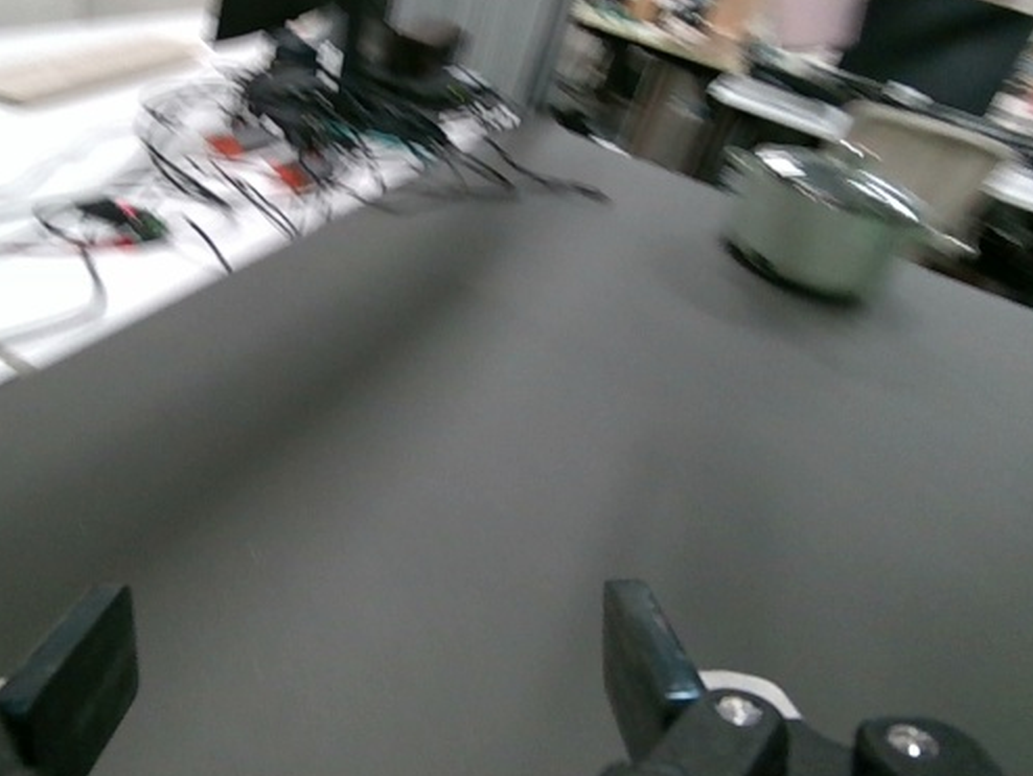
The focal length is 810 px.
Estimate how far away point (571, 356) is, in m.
0.84
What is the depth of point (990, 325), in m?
1.22
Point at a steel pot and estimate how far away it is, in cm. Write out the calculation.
Pixel: (814, 216)
Edges: (736, 199), (906, 250)
Apparent span = √((906 − 736)² + (250 − 199)²) = 177 px
Real span ≈ 23.7 cm
Depth = focal length × real span ÷ apparent span = 810 × 23.7 ÷ 177 = 108.5 cm
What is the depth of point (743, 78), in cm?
258.2
